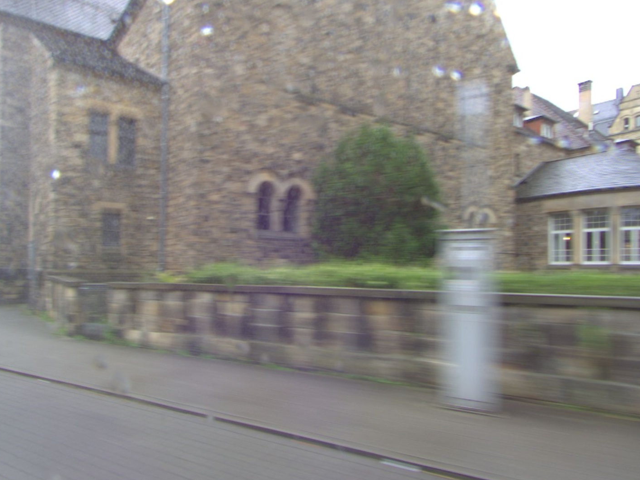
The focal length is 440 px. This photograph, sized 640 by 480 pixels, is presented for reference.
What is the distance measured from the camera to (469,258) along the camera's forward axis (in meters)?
4.57

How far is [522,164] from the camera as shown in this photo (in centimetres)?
2744

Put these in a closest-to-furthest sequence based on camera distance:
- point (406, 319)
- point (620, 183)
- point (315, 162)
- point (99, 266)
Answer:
point (406, 319), point (99, 266), point (315, 162), point (620, 183)

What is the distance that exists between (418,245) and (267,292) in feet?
24.7

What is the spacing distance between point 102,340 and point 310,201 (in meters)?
7.86

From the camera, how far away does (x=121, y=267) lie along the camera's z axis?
12579 mm

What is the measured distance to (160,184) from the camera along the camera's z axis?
13.5 metres

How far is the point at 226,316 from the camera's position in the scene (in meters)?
6.58

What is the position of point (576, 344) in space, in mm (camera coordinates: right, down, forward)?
(2526, 999, 4630)

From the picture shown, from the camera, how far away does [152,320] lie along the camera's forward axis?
285 inches

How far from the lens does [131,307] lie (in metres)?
7.48

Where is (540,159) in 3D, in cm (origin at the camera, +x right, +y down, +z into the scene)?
(1337, -471, 2883)

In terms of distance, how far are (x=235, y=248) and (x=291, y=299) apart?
6.60 meters

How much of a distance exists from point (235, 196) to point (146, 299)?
18.5ft

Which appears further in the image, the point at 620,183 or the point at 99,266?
the point at 620,183

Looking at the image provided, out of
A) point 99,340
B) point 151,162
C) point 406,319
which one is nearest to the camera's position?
point 406,319

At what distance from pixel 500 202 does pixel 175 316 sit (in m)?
18.0

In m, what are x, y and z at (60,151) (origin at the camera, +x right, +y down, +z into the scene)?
(-7.17, -2.35, 11.72)

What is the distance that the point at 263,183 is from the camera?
13.6 metres

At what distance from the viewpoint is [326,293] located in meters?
5.87

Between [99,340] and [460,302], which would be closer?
[460,302]

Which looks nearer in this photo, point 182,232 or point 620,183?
point 182,232

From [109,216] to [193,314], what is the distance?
7435 millimetres
